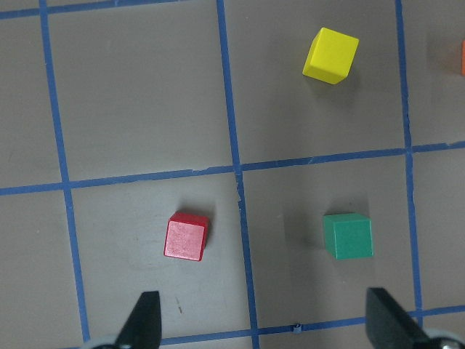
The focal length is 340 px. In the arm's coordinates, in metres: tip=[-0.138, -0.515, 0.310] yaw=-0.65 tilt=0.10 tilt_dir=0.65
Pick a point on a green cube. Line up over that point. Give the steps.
Green cube: at (347, 230)
Where the gripper would land: (239, 213)
Error right in the picture ≈ 0.136 m
Error up in the picture ≈ -0.019 m
Picture right, in the arm's axes = (cos(yaw), sin(yaw)) = (cos(-0.65), sin(-0.65)) = (0.796, -0.605)
Picture up, in the arm's axes = (-sin(yaw), cos(yaw)) = (0.605, 0.796)
Move = error right × picture right + error up × picture up = 0.136 × (0.796, -0.605) + (-0.019) × (0.605, 0.796) = (0.097, -0.097) m
New position = tip + move = (-0.138, -0.515) + (0.097, -0.097) = (-0.041, -0.612) m
Distance to move = √(0.097² + (-0.097)²) = 0.137 m
Lined up before moving (within 0.02 m)? 0.137 ≥ 0.02, so no
